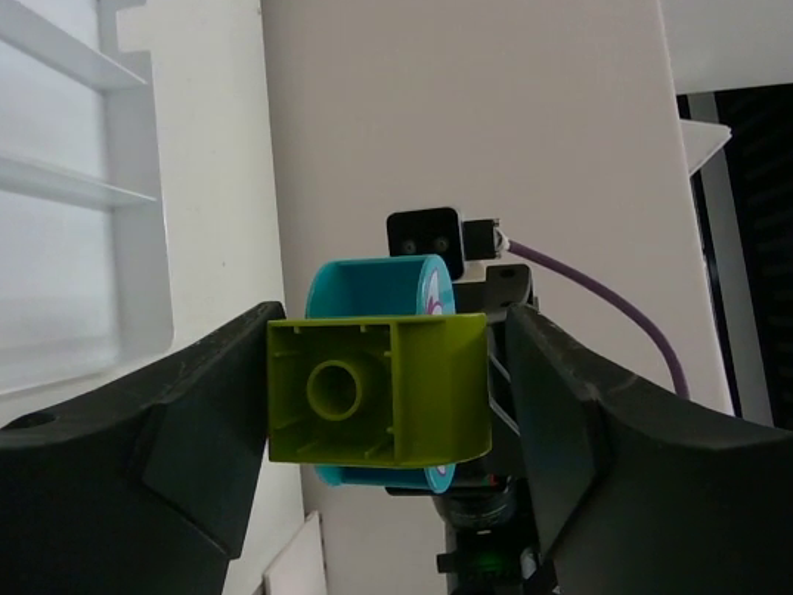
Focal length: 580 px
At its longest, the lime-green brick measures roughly 4.9 centimeters.
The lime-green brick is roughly 3.1 centimeters across.
